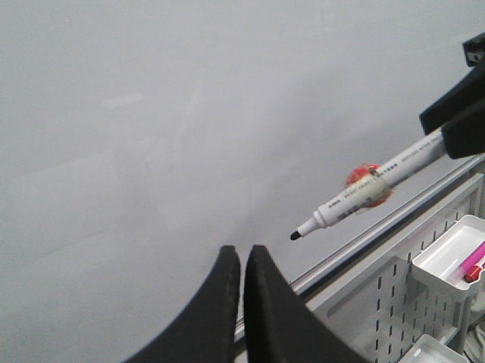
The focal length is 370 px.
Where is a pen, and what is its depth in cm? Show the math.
Location: (376, 184)
Opposite edges: (361, 178), (376, 200)
Span in the image = sqrt((376 - 361)^2 + (200 - 178)^2) = 27 px
True span: about 1.6 cm
Depth = focal length * true span / span in the image = 370 * 1.6 / 27 = 21.9 cm
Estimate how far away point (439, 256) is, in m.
0.625
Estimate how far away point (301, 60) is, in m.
0.324
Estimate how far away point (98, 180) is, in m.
0.238
